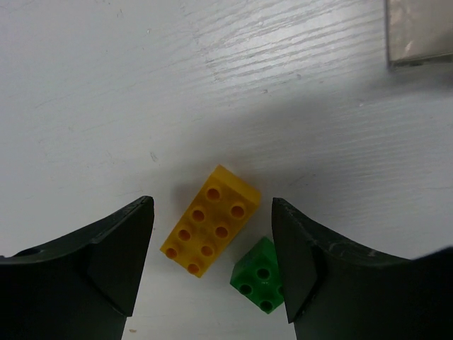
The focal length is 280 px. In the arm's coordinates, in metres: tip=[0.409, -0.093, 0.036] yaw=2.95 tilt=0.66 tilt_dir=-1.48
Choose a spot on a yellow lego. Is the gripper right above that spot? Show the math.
Yellow lego: pixel (225, 202)
Spot straight below the gripper: (212, 201)
Offset right in the image ≈ 0.007 m
Offset up in the image ≈ 0.000 m
Image right, in the arm's axes = (cos(yaw), sin(yaw)) = (cos(2.95), sin(2.95)) = (-0.982, 0.190)
Image up, in the arm's axes = (-sin(yaw), cos(yaw)) = (-0.190, -0.982)
Move = offset right · image right + offset up · image up = 0.007 · (-0.982, 0.190) + 0.000 · (-0.190, -0.982) = (-0.007, 0.001) m
Target = tip + move = (0.409, -0.093) + (-0.007, 0.001) = (0.402, -0.092) m
Distance to move = √((-0.007)² + 0.001²) = 0.007 m
Lined up (within 0.02 m)? 0.007 < 0.02, so yes
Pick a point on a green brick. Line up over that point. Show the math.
Green brick: pixel (255, 276)
Spot straight below the gripper: (212, 201)
Offset right in the image ≈ 0.025 m
Offset up in the image ≈ -0.044 m
Image right, in the arm's axes = (cos(yaw), sin(yaw)) = (cos(2.95), sin(2.95)) = (-0.982, 0.190)
Image up, in the arm's axes = (-sin(yaw), cos(yaw)) = (-0.190, -0.982)
Move = offset right · image right + offset up · image up = 0.025 · (-0.982, 0.190) + (-0.044) · (-0.190, -0.982) = (-0.016, 0.048) m
Target = tip + move = (0.409, -0.093) + (-0.016, 0.048) = (0.393, -0.045) m
Distance to move = √((-0.016)² + 0.048²) = 0.051 m
Already lined up (within 0.02 m)? 0.051 ≥ 0.02, so no
